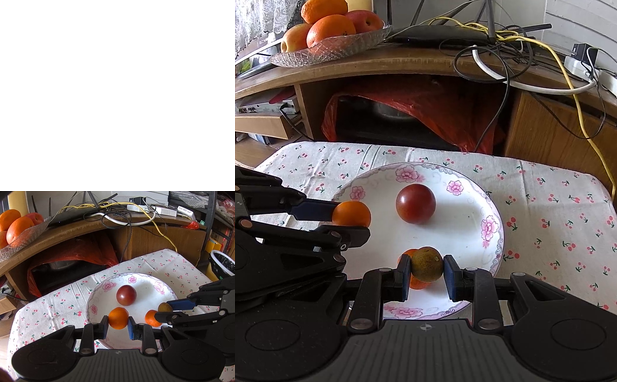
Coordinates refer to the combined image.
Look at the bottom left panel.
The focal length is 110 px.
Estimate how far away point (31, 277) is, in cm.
28.0
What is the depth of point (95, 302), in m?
0.217
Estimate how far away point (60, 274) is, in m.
0.354
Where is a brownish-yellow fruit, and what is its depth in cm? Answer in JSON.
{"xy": [164, 307], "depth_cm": 15.9}
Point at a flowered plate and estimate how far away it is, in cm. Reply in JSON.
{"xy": [94, 297], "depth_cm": 21.9}
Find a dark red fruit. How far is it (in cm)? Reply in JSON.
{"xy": [126, 295], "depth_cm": 20.8}
